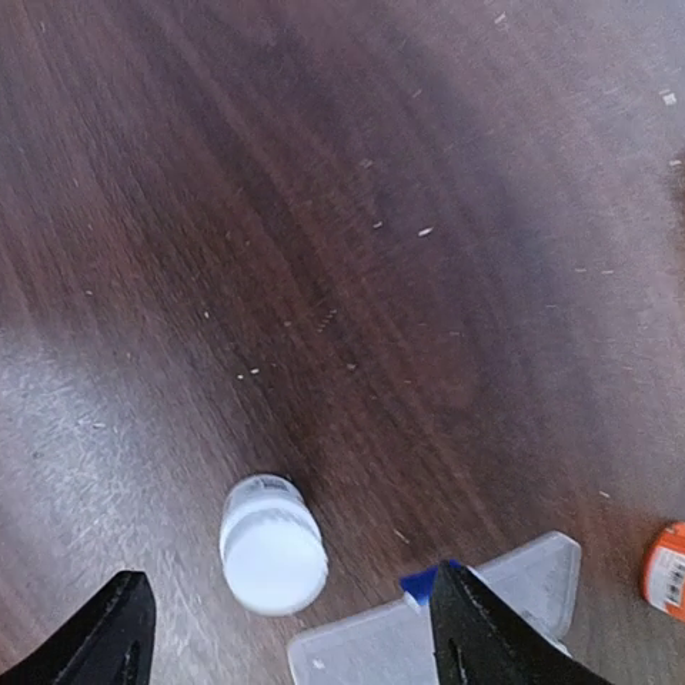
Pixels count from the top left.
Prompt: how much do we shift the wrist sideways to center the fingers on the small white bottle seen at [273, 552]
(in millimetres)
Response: In the left-right direction, the small white bottle seen at [273, 552] is displaced from the claw by 5 mm to the left.

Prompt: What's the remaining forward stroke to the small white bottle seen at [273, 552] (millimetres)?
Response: Along the tool axis, the small white bottle seen at [273, 552] sits beyond the tool tip by 28 mm.

